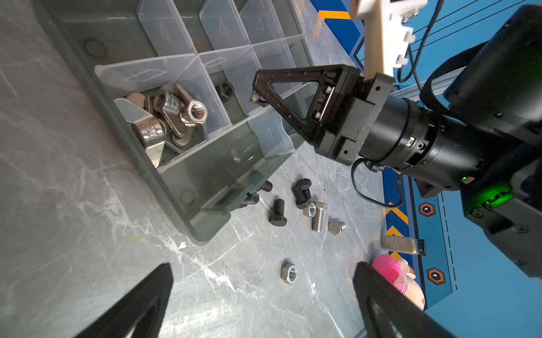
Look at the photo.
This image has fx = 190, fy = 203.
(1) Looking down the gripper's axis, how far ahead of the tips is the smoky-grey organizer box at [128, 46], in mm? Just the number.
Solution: 142
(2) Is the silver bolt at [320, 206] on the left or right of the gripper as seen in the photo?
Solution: right
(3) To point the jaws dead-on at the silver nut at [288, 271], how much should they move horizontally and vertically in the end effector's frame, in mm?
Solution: 38 right and 163 down
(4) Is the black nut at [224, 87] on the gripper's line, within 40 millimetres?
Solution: nope
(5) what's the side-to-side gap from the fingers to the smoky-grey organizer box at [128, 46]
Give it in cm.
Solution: 12.1 left
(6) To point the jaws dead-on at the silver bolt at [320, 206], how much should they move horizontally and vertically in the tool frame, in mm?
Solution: 105 right and 126 down
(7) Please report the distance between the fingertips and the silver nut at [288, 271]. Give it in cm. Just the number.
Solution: 20.6
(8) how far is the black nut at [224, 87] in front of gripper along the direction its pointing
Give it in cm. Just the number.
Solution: 18.9
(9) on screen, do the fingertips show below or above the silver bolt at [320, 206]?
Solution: below
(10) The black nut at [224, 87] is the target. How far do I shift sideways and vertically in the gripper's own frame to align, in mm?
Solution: 45 left and 63 up
